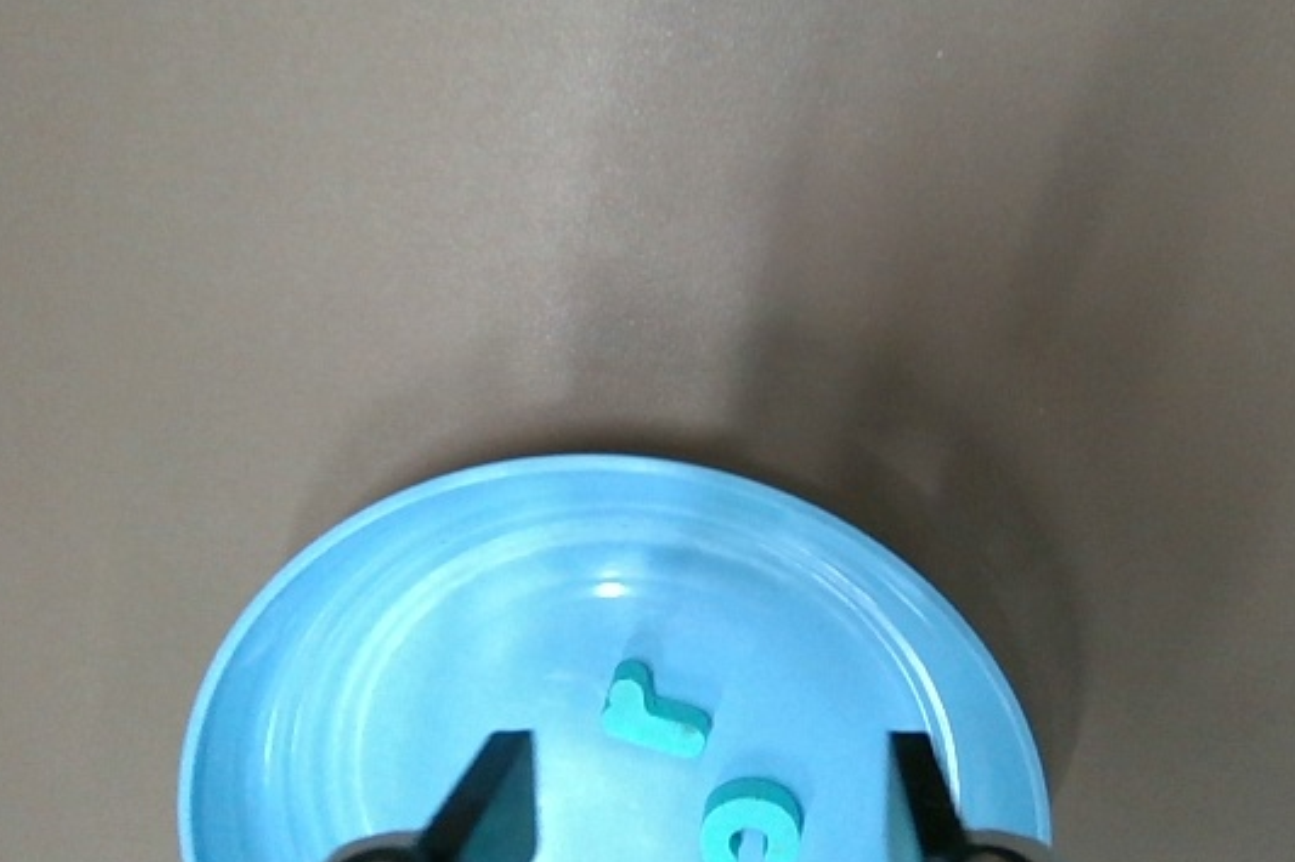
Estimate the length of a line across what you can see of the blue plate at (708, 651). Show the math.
True size ≈ 18.0 cm
Opposite edges: (194, 713), (1030, 731)
Apparent size = √((1030 − 194)² + (731 − 713)²) = 836 px
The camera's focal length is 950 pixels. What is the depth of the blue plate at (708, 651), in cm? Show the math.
Depth = focal length × true size / apparent size = 950 × 18.0 / 836 = 20.5 cm
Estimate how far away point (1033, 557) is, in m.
0.215
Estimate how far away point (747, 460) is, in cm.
21.0
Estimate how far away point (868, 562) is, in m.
0.195
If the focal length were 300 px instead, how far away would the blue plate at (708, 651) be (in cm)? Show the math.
Depth = focal length × true size / apparent size = 300 × 18.0 / 836 = 6.5 cm
